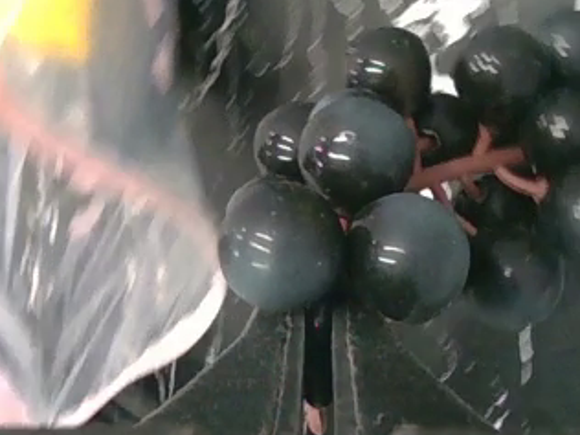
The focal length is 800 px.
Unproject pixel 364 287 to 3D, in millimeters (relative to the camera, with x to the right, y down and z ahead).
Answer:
(11, 11, 121)

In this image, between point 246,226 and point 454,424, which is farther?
point 246,226

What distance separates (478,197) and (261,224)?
0.051m

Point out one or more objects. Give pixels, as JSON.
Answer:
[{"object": "bag", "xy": [66, 155]}]

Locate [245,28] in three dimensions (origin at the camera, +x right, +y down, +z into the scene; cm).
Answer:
(-2.3, -10.0, 41.9)

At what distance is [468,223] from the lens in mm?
148

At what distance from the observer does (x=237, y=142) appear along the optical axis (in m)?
0.438

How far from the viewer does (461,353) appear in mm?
349

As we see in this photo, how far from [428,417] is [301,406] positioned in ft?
0.043

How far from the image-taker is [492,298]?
144mm

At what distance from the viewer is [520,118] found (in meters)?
0.150

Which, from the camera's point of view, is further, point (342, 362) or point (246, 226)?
point (246, 226)

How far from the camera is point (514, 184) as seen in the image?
148mm

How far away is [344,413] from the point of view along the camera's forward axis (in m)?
0.083

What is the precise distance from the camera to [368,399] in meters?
0.086

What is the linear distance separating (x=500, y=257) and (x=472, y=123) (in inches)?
1.06

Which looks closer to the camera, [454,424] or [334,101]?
[454,424]
